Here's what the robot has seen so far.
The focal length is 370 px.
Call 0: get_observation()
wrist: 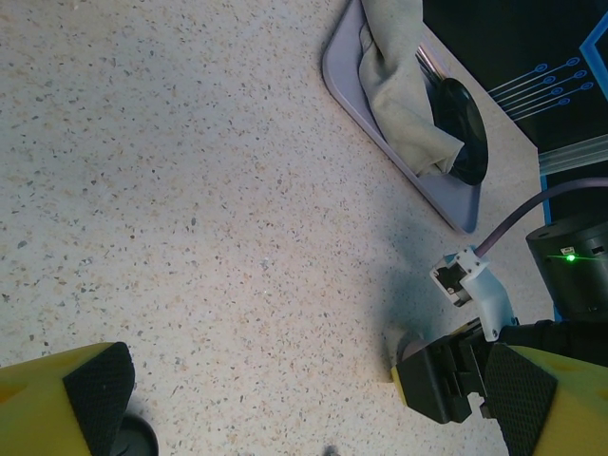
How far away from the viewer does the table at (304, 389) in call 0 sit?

28.6 centimeters

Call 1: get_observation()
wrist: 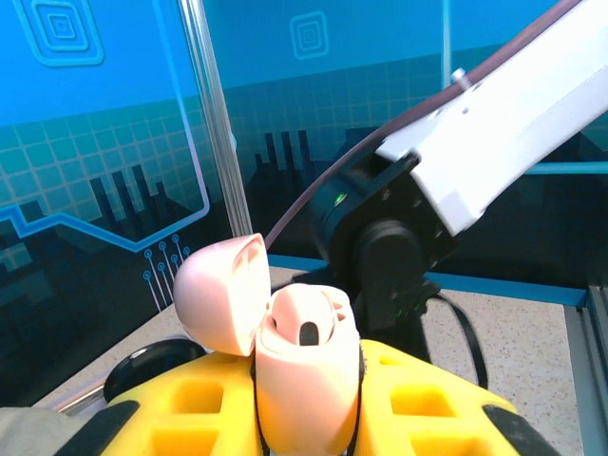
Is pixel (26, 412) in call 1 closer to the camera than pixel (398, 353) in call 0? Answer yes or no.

no

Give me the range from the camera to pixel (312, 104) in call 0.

35.0 centimeters

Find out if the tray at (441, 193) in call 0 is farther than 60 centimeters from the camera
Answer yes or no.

no

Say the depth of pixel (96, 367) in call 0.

8.2 centimeters

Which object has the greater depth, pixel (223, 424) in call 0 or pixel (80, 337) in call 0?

pixel (223, 424) in call 0

